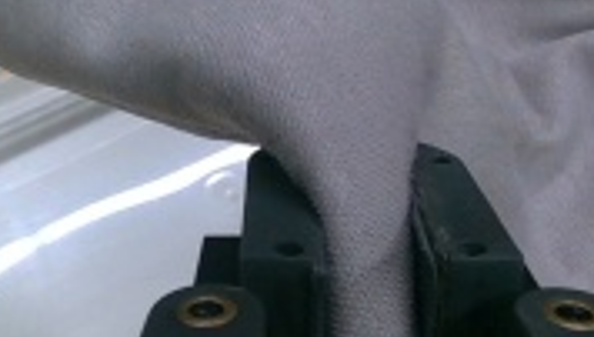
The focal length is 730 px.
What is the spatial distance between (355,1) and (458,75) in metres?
0.057

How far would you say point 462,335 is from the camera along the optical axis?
0.260 ft

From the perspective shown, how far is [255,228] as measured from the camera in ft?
0.280

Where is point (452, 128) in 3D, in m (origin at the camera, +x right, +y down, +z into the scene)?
(0.031, -0.008, 0.145)

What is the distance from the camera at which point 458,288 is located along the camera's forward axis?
0.079 meters

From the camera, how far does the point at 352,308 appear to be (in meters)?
0.088

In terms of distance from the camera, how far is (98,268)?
309 millimetres

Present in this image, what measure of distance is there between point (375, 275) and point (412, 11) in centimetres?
5.2

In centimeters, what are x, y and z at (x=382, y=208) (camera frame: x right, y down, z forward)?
(1.1, 0.5, 9.4)

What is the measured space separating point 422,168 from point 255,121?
0.085 ft

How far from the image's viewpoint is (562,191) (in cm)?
16.6

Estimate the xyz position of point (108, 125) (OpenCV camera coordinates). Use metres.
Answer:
(-0.090, -0.021, 0.343)

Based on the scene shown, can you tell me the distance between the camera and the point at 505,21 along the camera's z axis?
17.7cm

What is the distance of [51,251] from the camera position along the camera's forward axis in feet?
1.012

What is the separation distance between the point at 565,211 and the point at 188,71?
10.4 centimetres

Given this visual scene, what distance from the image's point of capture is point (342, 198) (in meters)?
0.092
